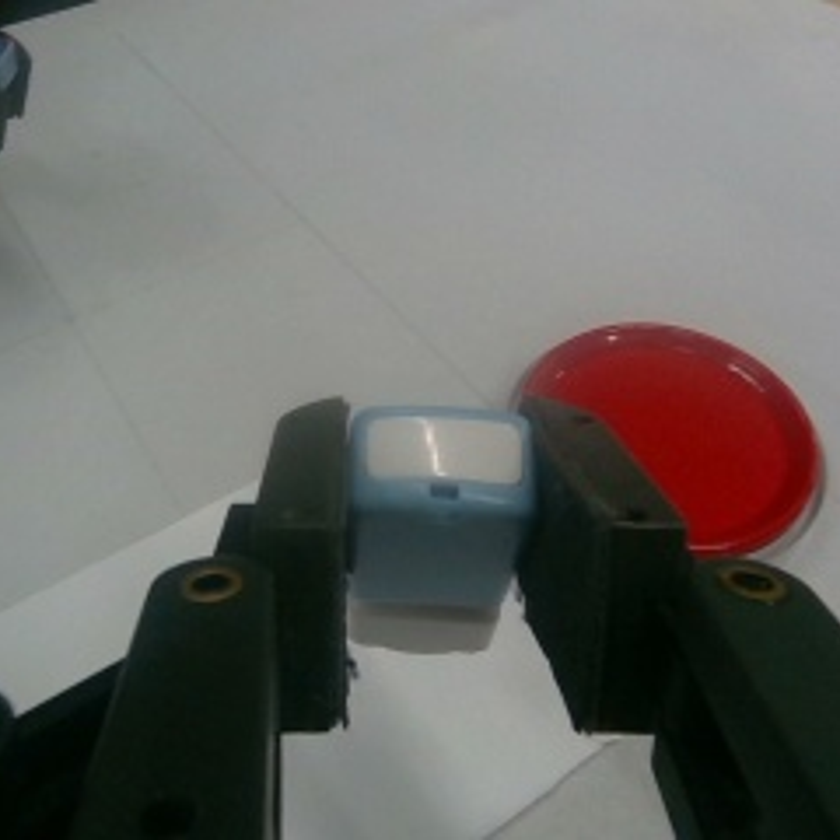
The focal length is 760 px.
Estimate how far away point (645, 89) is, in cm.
33.1
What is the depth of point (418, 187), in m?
0.295
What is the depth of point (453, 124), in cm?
32.2
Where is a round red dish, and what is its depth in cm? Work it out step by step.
Position in the image: (708, 421)
Endpoints: (594, 330), (796, 524)
Size in the image = √((796 − 594)² + (524 − 330)²) = 280 px
Physical size ≈ 7.4 cm
Depth = focal length × physical size / size in the image = 760 × 7.4 / 280 = 20.1 cm
